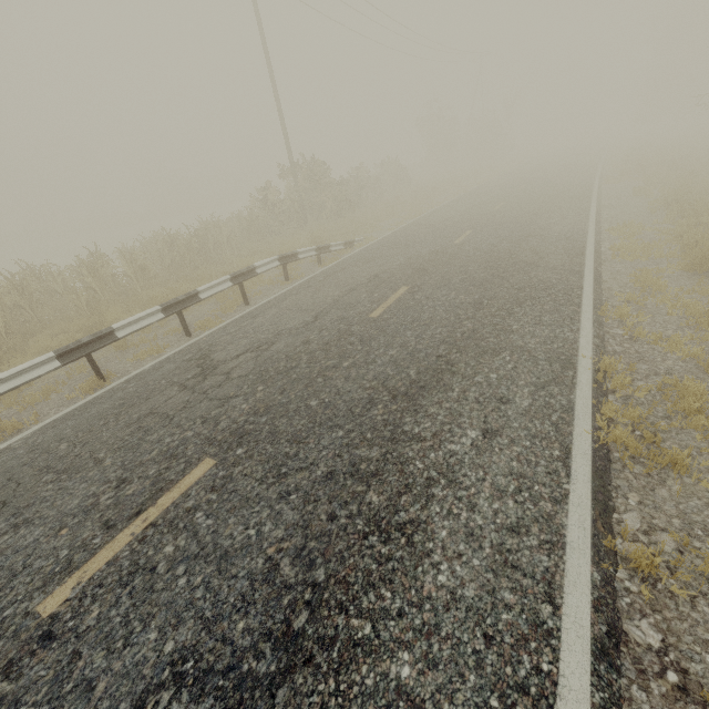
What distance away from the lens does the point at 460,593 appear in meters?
2.58

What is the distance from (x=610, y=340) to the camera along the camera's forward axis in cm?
551

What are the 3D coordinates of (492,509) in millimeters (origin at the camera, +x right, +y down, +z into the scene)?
(1220, 1367, 3135)

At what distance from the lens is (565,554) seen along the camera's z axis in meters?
2.75

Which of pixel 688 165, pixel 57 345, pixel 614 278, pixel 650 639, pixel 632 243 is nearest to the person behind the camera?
pixel 650 639

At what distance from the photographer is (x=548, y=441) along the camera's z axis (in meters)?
3.74

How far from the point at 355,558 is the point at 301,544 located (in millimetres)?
485

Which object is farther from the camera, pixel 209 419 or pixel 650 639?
pixel 209 419

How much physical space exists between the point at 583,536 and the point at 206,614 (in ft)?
9.82

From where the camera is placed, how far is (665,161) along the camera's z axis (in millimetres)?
18516

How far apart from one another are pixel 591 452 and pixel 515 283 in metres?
4.95

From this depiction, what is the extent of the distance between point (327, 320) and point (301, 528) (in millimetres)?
4706

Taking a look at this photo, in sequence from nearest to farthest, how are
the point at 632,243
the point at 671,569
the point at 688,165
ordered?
the point at 671,569 < the point at 632,243 < the point at 688,165

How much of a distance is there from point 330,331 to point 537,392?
3724 mm

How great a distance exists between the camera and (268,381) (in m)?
5.49

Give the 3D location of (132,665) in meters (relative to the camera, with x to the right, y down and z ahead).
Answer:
(-1.52, 2.13, 2.43)

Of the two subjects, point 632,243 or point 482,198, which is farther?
point 482,198

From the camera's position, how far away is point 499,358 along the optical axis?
205 inches

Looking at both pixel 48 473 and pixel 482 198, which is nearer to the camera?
pixel 48 473
